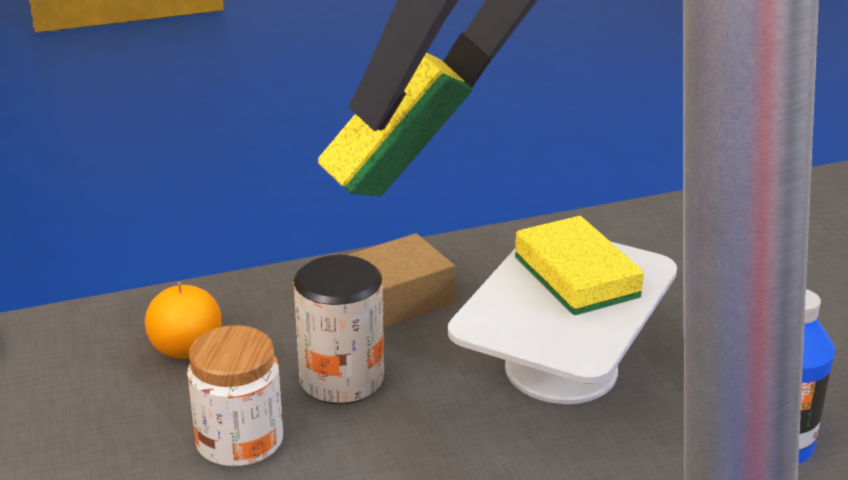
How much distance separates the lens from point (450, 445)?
1.03 metres

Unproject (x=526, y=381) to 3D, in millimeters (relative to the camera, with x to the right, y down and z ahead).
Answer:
(89, 123, 1088)

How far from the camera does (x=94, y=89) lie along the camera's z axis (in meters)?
3.17

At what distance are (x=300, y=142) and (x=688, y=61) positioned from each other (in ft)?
7.86

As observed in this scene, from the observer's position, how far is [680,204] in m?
1.38

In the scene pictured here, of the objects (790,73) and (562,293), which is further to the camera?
(562,293)

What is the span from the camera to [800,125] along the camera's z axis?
1.823 ft

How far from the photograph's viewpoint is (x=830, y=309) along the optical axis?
3.938 feet

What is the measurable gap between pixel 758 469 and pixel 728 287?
0.10 meters

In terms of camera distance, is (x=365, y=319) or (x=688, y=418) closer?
(x=688, y=418)

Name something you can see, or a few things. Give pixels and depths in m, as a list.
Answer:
- jar (235, 395): 0.961 m

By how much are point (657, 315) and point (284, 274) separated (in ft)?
1.21

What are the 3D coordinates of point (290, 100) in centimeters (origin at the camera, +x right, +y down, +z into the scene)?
(-33.3, -34.8, 312.0)

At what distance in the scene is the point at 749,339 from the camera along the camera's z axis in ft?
1.95

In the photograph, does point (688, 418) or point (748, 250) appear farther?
point (688, 418)

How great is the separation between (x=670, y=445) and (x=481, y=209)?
1.64 meters

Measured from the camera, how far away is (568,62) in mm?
3334

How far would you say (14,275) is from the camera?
241.8cm
